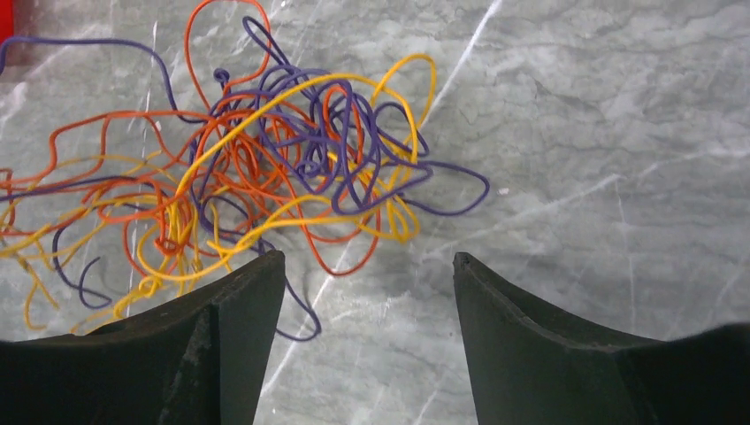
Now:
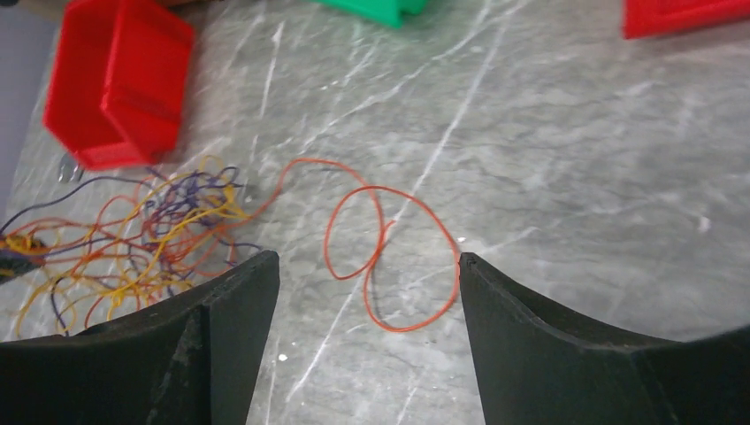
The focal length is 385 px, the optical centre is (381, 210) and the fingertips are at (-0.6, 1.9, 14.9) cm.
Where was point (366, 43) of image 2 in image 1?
out of view
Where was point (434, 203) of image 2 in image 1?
[461, 136]
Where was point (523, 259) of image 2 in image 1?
[596, 221]
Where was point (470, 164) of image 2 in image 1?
[518, 75]
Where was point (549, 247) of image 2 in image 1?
[637, 204]
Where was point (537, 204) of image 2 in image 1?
[623, 140]
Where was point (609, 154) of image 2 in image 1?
[744, 64]
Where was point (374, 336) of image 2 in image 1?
[372, 325]
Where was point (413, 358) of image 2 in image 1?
[431, 354]
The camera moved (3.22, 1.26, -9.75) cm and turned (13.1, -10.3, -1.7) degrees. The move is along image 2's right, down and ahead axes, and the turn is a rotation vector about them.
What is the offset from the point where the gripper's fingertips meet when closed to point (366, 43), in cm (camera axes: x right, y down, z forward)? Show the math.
In image 1: out of view, so can't triangulate
Depth by eye ≈ 32.2 cm
Right of the camera = (x - centre x) * depth / focal length = (366 - 381) * 32.2 / 385 = -1.3 cm
Down from the camera = (y - centre y) * depth / focal length = (43 - 210) * 32.2 / 385 = -14.0 cm
Offset = (right, down, depth) - fingertips = (-1.3, -14.0, 32.2) - (-0.6, 1.9, 14.9) = (-0.7, -15.9, 17.3) cm
Between the fingers? no
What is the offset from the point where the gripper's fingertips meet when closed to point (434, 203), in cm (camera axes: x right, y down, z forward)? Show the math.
In image 1: (461, 136)
Lens distortion: small
Corrected for the turn = (461, 136) rotated by (-13.1, 10.3, 1.7) degrees = (536, 227)
Disparity in x = 536 - 434 = 102 px
Pixels from centre = 536 - 381 = 155 px
Depth = (focal length * move right - pixels from centre * move ahead) / disparity = (385 * 3.22 - 155 * (-9.75)) / 102 = (1239.7 - (-1511.25)) / 102 = 2750.95 / 102 = 27.0 cm
Right of the camera = (x - centre x) * depth / focal length = (434 - 381) * 27.0 / 385 = 3.7 cm
Down from the camera = (y - centre y) * depth / focal length = (203 - 210) * 27.0 / 385 = -0.5 cm
Offset = (right, down, depth) - fingertips = (3.7, -0.5, 27.0) - (-0.6, 1.9, 14.9) = (4.3, -2.4, 12.1) cm
Between the fingers? no
